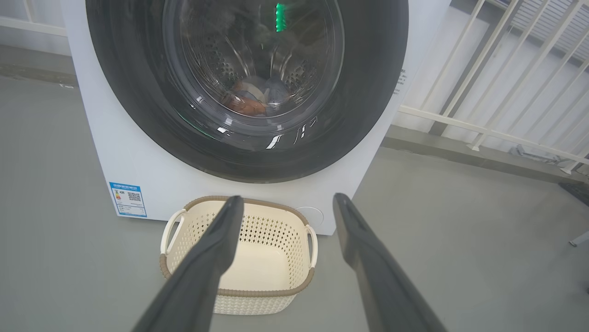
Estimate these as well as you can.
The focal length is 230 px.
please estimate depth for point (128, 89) 33.6cm
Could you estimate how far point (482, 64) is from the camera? 120.3cm
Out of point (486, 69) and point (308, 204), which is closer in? point (308, 204)
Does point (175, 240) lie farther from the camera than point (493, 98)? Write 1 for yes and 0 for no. 0
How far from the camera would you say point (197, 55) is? 41.1cm
